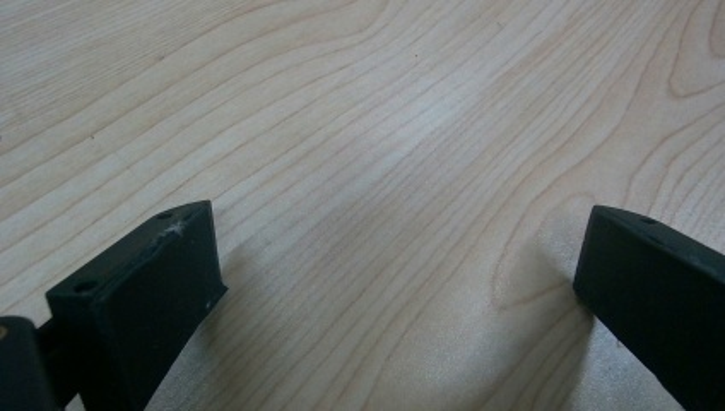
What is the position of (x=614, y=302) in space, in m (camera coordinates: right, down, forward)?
(0.051, 0.020, 0.075)

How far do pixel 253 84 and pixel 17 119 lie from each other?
0.247 ft

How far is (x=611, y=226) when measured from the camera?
0.075 metres

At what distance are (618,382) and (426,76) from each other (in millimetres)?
101

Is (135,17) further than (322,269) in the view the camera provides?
Yes

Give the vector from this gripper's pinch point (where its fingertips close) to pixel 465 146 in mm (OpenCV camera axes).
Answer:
(22, -26, 0)

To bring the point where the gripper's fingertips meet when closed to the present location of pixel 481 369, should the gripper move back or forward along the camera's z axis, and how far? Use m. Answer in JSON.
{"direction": "back", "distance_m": 0.026}

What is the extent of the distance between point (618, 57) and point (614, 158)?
44mm

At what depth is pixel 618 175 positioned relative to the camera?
11.0cm

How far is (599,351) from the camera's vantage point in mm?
89

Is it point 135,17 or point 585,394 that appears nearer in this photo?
point 585,394

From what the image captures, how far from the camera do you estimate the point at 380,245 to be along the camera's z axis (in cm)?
10.0

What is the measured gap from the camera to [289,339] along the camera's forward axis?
9.0 cm

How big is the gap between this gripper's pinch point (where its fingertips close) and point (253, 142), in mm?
51

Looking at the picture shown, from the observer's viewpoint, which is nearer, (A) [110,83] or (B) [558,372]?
(B) [558,372]

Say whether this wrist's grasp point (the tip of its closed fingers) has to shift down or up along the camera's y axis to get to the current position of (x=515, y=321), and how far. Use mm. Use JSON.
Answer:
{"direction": "down", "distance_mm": 21}

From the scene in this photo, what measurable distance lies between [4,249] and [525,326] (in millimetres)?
139

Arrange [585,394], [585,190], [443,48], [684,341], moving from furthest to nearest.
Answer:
1. [443,48]
2. [585,190]
3. [585,394]
4. [684,341]

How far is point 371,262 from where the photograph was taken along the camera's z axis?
0.323ft

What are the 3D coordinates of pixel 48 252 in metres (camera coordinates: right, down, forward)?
(-0.085, 0.013, 0.099)

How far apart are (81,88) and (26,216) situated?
1.85 inches

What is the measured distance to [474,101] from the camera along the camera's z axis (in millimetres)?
121

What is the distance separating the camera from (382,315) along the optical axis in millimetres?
93

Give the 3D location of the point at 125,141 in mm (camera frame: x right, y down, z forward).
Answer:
(-74, -20, 114)

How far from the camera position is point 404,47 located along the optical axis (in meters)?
0.131

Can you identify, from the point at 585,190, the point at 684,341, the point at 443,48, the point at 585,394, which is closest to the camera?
the point at 684,341

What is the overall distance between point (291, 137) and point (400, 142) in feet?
0.111
